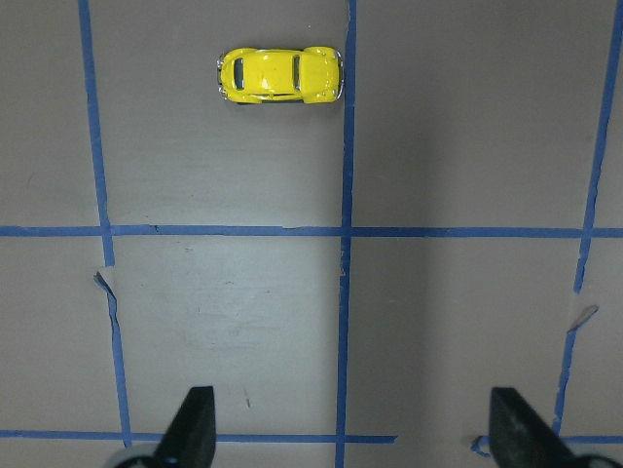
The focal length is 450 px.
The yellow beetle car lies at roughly thirty-nine centimetres from the camera.
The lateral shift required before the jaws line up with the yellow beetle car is six centimetres left.
